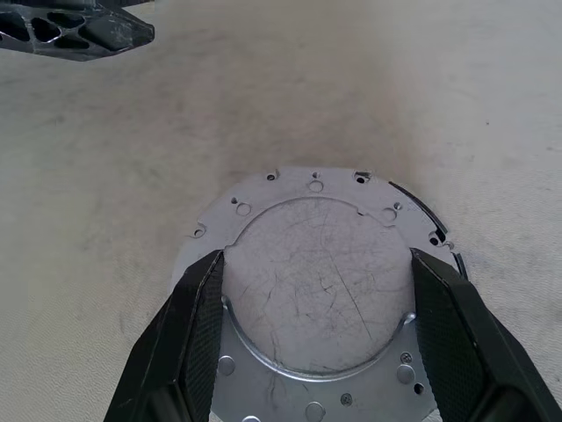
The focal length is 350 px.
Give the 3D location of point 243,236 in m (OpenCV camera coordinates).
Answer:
(-0.010, 0.008, 0.109)

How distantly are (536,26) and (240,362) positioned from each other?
0.233 m

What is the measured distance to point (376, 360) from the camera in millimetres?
90

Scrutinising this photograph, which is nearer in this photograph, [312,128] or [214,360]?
[214,360]

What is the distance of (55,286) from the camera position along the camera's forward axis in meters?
0.156

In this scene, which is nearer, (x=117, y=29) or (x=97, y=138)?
(x=117, y=29)

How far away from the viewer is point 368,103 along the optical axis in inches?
7.08

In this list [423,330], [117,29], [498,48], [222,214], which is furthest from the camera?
[498,48]

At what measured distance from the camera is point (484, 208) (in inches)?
5.77

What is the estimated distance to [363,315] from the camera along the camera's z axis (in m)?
0.095

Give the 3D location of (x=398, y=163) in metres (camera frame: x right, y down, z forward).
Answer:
(0.057, -0.022, 0.162)

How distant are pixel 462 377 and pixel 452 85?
0.157m

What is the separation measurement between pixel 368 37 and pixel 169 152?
13.2 cm

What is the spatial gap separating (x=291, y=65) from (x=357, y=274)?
14.2cm

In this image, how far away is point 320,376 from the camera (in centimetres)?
8.9

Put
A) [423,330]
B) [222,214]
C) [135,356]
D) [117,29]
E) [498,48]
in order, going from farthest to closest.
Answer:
[498,48], [117,29], [222,214], [423,330], [135,356]

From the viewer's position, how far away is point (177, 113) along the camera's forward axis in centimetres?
19.1

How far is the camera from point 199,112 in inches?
7.48

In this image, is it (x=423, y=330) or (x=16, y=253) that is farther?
(x=16, y=253)

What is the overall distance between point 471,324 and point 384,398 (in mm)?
32

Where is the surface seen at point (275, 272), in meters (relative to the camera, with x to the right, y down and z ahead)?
(0.000, 0.018, 0.102)

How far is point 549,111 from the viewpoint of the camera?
165 millimetres

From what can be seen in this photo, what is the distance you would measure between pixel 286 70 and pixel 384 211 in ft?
0.398
